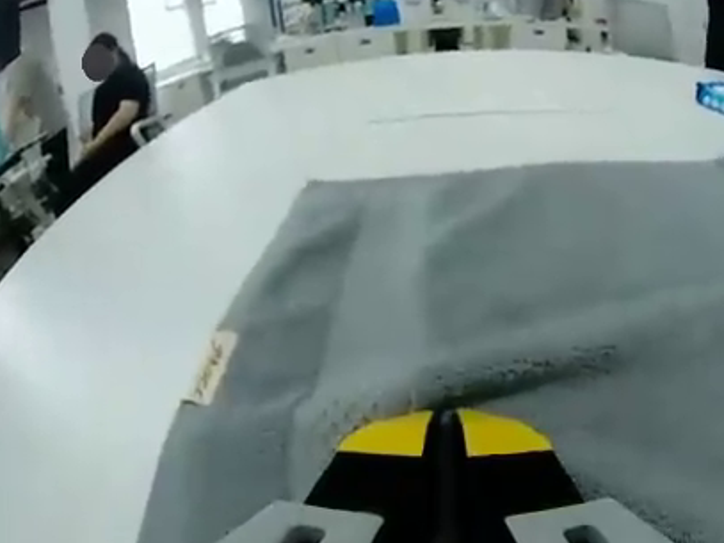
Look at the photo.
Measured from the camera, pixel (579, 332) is 131mm away.
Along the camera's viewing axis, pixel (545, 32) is 1936mm out.
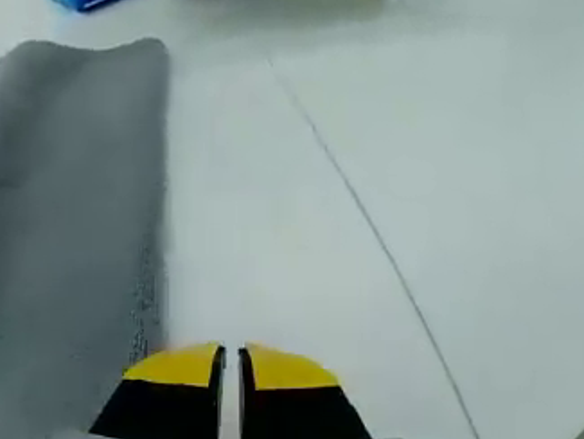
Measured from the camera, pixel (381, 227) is 198mm away.
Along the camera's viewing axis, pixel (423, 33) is 330mm out.
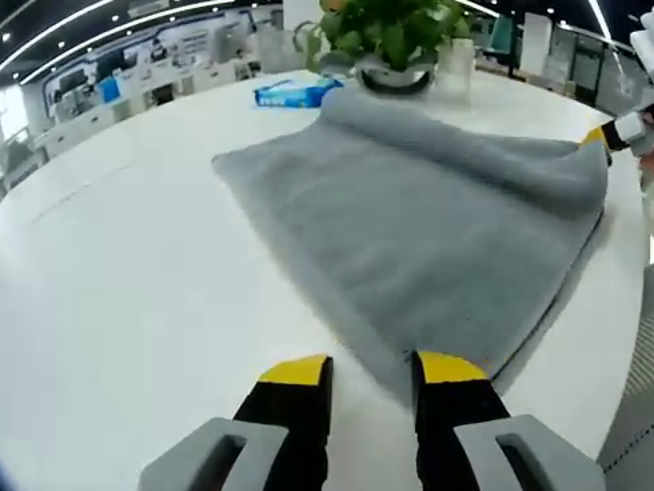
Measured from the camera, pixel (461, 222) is 172mm away.
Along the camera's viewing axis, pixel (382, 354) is 121mm out.
